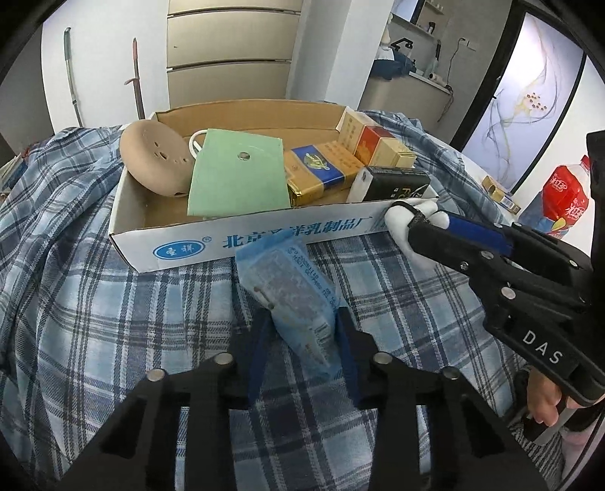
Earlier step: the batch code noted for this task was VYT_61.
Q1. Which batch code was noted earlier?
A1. The batch code noted earlier was VYT_61.

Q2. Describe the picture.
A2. Black gripper jaws are around a blue packet above a blue checked cloth, in front of an open cardboard box of small items, with another black gripper device at the right.

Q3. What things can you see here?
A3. There is a shallow cardboard box with small boxes, a green item and a tan rounded object in it, plus a blue packet, a checked cloth, a bottle with a red label and black gripper parts.

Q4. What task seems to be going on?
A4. Moving small items to or from a box

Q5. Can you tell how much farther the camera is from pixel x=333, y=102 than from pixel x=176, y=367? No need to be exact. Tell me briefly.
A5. Close to 0.98 m.

